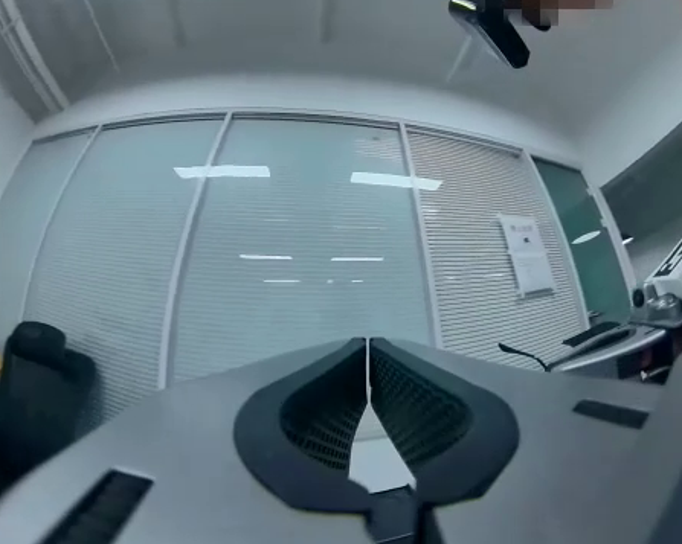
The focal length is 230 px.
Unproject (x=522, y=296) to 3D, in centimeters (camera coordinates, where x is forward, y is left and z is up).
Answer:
(103.6, -96.4, -16.9)

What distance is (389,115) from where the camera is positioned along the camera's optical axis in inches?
51.52

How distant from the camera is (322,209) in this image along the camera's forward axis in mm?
1069

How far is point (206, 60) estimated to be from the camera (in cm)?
137.1

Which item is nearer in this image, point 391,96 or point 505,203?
point 505,203

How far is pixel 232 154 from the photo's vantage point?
1110mm

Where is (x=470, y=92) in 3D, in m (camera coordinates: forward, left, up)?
(1.545, -1.212, 1.673)

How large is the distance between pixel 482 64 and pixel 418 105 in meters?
1.318

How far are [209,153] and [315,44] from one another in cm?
160.6

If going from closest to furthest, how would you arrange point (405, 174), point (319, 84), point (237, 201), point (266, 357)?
point (266, 357), point (237, 201), point (405, 174), point (319, 84)

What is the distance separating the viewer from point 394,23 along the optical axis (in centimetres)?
136.3

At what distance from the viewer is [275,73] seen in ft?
4.423

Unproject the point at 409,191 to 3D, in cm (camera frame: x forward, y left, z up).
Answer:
(114.6, -36.8, 43.1)

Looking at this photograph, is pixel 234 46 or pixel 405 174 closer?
pixel 405 174

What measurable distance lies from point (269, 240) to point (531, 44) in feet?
10.694

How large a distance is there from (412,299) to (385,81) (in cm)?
170.7

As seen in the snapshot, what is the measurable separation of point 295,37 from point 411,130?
1.625 m

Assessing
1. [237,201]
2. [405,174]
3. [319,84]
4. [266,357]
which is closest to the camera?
[266,357]

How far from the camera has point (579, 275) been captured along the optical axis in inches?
44.83

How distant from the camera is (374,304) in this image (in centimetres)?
97.4

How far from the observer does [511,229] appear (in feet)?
3.731

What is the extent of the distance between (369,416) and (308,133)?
145.9cm
